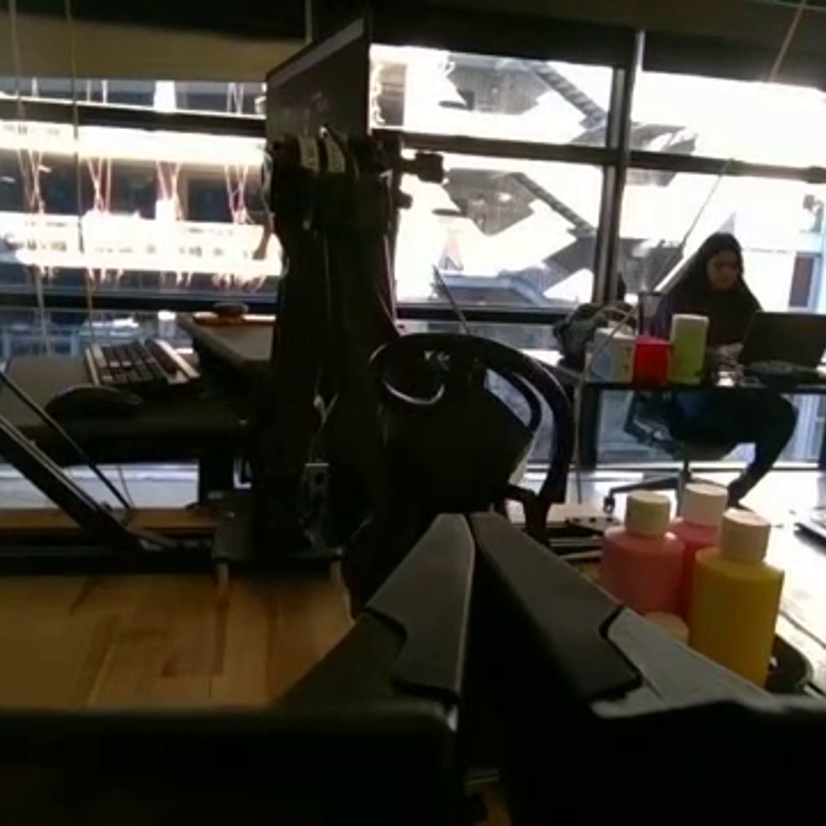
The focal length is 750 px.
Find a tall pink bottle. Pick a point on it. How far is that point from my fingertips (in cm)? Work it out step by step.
Where the fingertips would meet: at (481, 538), depth: about 10.9 cm
Tall pink bottle: at (641, 554), depth: about 45.5 cm
Forward = object depth - fingertip depth = 45.5 - 10.9 = 34.6 cm
Right of the fingertips: about 13.2 cm
Down from the fingertips: about 6.9 cm
Total distance = sqrt(forward^2 + right^2 + down^2) = sqrt(34.6^2 + 13.2^2 + 6.9^2) = 37.7 cm
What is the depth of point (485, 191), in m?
3.57
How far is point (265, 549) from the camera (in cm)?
72.6
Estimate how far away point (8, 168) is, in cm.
329.9
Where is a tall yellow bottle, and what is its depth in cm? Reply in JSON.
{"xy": [739, 583], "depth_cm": 42.3}
